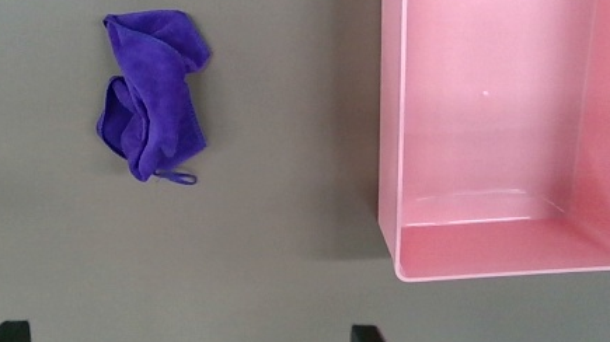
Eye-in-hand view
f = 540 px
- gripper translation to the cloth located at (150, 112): left by 6.2 centimeters, up by 4.3 centimeters, forward by 35.4 centimeters
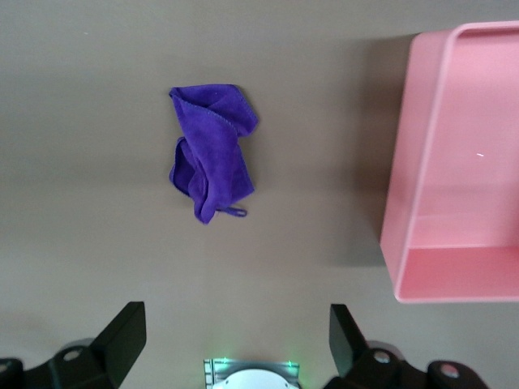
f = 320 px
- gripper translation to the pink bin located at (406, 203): right by 18.2 centimeters, up by 2.8 centimeters, forward by 20.4 centimeters
